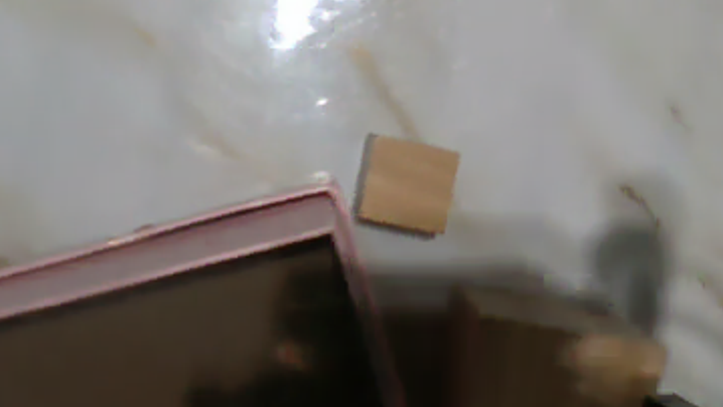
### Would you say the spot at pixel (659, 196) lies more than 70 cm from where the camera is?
Nope

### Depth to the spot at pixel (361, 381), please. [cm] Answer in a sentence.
The estimated depth of the spot at pixel (361, 381) from the camera is 33.6 cm.

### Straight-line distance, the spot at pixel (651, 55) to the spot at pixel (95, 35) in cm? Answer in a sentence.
The distance from the spot at pixel (651, 55) to the spot at pixel (95, 35) is 20.2 cm.

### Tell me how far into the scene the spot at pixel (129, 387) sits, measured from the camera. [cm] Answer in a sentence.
The depth at the spot at pixel (129, 387) is 33.2 cm.

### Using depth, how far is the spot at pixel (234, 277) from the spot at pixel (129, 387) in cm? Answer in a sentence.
Taking depth into account, the spot at pixel (234, 277) and the spot at pixel (129, 387) are 5.7 cm apart.

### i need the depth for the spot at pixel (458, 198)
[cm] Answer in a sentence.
The spot at pixel (458, 198) appears at a camera distance of 34.1 cm.

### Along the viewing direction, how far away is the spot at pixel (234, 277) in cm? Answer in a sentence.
Measured from the camera, the spot at pixel (234, 277) is 33.1 cm away.

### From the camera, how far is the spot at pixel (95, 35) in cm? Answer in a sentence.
The spot at pixel (95, 35) lies at roughly 32.5 cm from the camera.

